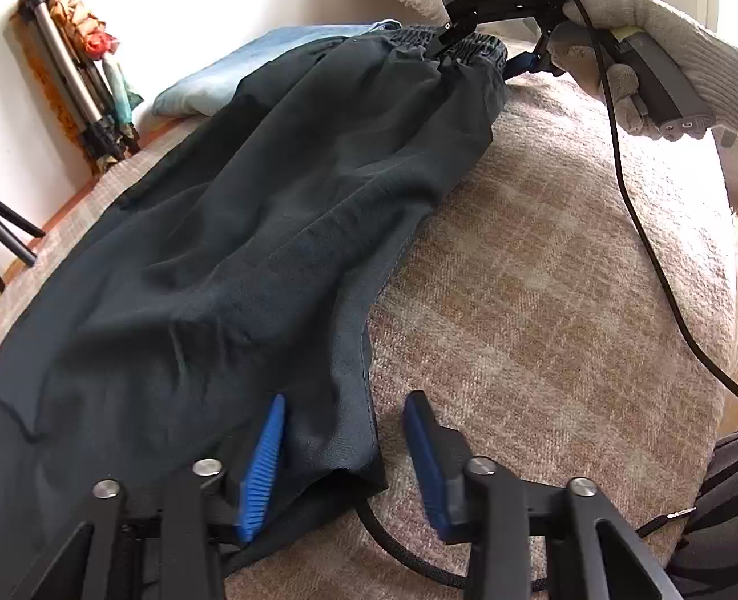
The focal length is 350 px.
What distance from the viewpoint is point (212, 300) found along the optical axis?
0.138 metres

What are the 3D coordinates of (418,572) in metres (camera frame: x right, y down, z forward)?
(0.018, 0.087, 0.087)

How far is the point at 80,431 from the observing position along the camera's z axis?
124mm

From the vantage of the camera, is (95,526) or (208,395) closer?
(95,526)

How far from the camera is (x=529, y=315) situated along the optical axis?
0.452ft

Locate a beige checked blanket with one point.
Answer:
(551, 284)

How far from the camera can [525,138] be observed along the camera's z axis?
0.220 meters

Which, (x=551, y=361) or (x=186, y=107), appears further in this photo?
(x=186, y=107)

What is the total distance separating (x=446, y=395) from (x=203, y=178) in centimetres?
21.8

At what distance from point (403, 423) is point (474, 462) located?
0.140ft

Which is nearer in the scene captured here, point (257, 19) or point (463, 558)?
point (463, 558)

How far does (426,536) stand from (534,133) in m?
0.262

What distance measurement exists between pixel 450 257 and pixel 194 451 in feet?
0.465

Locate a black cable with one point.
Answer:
(650, 252)

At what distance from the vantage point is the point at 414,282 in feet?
0.524

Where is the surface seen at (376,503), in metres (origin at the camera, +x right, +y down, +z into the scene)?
(0.003, 0.069, 0.106)

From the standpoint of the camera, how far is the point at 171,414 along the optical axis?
0.128 m

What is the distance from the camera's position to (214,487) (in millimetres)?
66

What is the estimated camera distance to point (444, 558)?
0.295 ft
